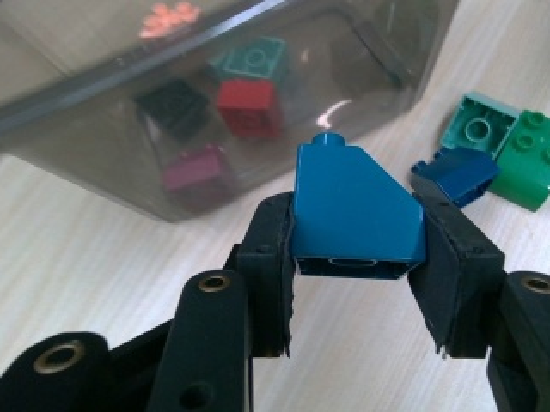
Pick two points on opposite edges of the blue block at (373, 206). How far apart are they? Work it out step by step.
Physical size ≈ 3.3 cm
Opposite edges: (294, 206), (421, 206)
Apparent size = 421 - 294 = 127 px
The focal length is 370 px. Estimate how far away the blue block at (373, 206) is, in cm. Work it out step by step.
Distance from the camera = focal length · physical size / apparent size = 370 · 3.3 / 127 = 9.6 cm
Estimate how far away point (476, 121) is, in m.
0.213
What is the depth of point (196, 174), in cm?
18.9
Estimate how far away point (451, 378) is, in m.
0.183
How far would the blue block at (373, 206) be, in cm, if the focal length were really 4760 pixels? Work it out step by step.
Distance from the camera = focal length · physical size / apparent size = 4760 · 3.3 / 127 = 123.7 cm
